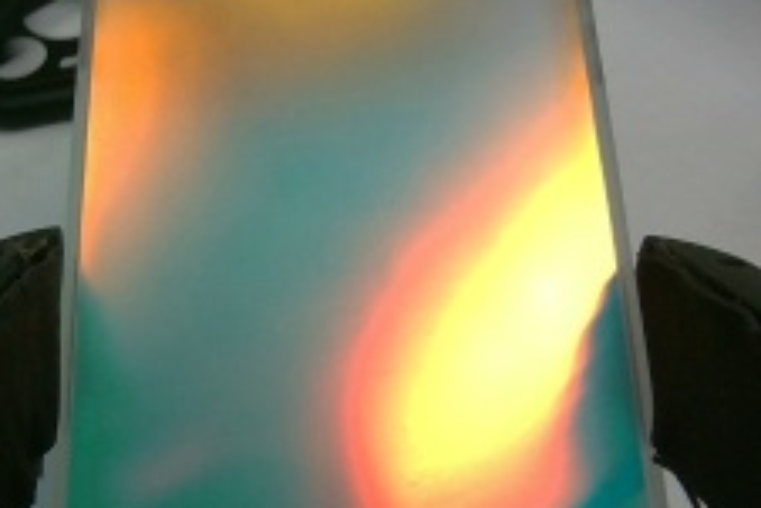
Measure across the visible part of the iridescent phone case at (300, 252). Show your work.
Real size ≈ 6.3 cm
Opposite edges: (79, 252), (624, 252)
Apparent size = 624 - 79 = 545 px
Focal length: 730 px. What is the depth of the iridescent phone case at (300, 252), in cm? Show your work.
Distance from the camera = focal length × real size / apparent size = 730 × 6.3 / 545 = 8.4 cm
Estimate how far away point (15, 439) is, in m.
0.075
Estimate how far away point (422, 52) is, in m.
0.092
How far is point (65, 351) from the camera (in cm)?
8.2
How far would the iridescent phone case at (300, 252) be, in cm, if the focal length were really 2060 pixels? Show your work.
Distance from the camera = focal length × real size / apparent size = 2060 × 6.3 / 545 = 23.8 cm
